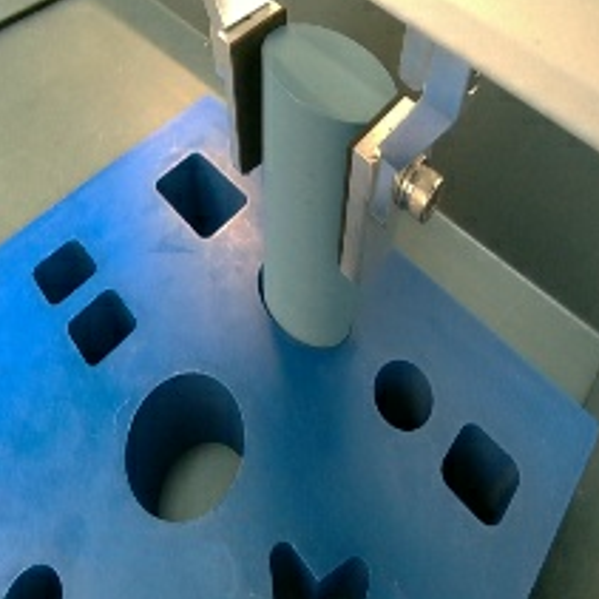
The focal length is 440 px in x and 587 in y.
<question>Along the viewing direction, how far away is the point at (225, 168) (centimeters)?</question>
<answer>That's 22.8 cm.</answer>
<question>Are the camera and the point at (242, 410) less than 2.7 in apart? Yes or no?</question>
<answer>no</answer>
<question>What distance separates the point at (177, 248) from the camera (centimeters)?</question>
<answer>Approximately 20.3 cm.</answer>
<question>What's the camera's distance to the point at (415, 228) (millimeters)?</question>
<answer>The point at (415, 228) sits about 277 mm away.</answer>
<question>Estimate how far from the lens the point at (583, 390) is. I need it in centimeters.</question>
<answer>Approximately 22.8 cm.</answer>
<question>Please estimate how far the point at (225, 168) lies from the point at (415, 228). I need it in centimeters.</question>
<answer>I'd say 12.2 cm.</answer>
